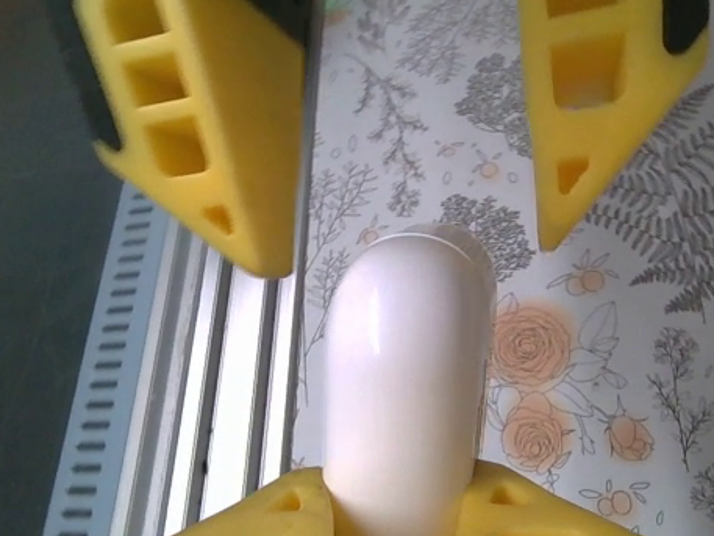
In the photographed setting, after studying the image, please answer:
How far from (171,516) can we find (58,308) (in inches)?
5.99

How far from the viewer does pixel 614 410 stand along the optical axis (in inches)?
9.97

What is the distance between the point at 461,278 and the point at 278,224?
2.06 inches

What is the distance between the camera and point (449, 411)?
0.248 feet

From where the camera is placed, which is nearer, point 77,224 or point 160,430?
point 160,430

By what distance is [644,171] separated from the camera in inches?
11.57

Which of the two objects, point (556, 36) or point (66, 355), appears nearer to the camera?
point (556, 36)

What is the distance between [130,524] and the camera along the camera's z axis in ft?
0.980

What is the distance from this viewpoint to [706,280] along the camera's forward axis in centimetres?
26.3

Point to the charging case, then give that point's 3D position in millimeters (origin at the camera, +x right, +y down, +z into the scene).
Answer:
[403,397], at (6, 16, 74)

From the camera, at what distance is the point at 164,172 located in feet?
0.365

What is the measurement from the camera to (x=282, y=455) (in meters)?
0.290

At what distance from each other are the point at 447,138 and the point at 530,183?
0.055 metres

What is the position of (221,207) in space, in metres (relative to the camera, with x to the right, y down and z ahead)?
(-0.025, -0.011, 0.113)

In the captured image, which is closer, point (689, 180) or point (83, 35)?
point (83, 35)

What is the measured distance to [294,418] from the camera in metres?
0.298

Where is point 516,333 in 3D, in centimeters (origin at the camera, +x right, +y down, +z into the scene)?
(7.4, 3.0, 28.0)

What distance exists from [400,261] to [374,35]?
344 millimetres
